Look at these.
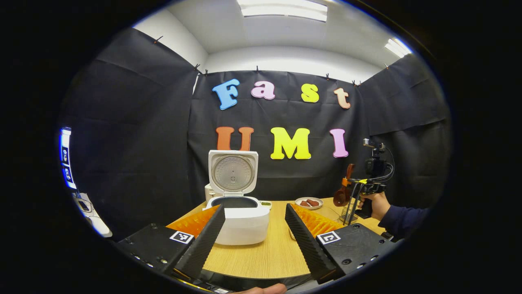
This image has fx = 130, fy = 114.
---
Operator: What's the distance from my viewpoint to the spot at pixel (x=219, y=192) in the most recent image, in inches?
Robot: 22.9
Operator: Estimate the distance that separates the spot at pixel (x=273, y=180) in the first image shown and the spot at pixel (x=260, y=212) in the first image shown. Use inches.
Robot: 26.8
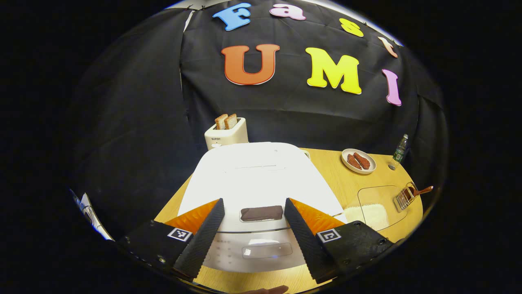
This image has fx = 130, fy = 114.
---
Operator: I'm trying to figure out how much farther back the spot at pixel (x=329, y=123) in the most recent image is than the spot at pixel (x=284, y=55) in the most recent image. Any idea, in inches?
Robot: 6.3
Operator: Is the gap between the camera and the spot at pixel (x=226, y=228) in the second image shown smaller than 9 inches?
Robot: yes
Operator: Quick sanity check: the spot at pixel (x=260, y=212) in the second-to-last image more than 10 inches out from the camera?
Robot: yes
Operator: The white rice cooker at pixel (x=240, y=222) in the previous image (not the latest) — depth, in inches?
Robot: 13.0
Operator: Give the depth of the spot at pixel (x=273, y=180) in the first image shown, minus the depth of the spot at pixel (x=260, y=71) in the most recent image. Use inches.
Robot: 18.2
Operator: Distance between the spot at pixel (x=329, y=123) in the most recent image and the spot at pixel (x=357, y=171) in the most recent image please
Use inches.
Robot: 14.3
